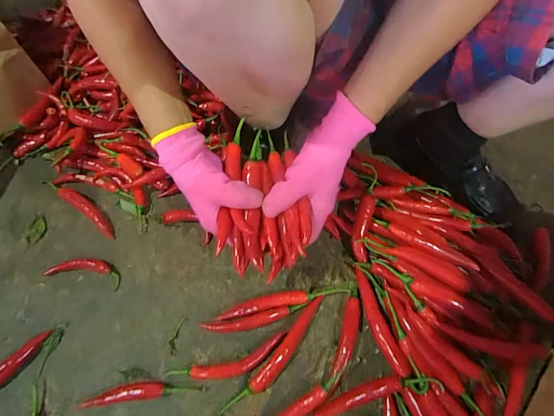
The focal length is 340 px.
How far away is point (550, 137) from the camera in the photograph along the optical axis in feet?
2.083

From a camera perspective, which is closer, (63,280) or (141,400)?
(141,400)

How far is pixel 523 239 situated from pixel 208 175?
0.480 metres

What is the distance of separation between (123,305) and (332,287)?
0.978ft

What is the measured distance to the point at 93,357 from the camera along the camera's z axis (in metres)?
0.447

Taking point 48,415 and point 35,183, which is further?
point 35,183

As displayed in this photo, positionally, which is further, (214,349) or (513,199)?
(513,199)

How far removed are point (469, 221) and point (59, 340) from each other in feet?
1.934

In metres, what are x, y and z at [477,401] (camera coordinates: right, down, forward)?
(0.238, 0.230, 0.406)

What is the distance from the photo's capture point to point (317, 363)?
0.447 m

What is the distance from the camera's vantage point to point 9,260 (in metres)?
0.505

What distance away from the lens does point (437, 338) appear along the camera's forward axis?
0.416 meters

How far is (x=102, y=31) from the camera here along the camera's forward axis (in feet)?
1.099

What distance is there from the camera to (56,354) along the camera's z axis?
448mm

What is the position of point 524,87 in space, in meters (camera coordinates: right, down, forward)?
(0.257, -0.125, 0.356)

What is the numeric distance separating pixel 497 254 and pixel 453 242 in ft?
0.210

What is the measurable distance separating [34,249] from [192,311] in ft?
0.868

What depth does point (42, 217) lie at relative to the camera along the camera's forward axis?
534mm

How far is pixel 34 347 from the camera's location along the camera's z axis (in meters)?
0.448

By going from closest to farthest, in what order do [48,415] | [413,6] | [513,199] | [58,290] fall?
[413,6] < [48,415] < [58,290] < [513,199]

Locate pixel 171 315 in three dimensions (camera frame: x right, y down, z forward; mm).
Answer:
(-148, 149, 473)

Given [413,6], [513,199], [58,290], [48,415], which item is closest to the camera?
[413,6]

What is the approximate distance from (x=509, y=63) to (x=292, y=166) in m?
0.225
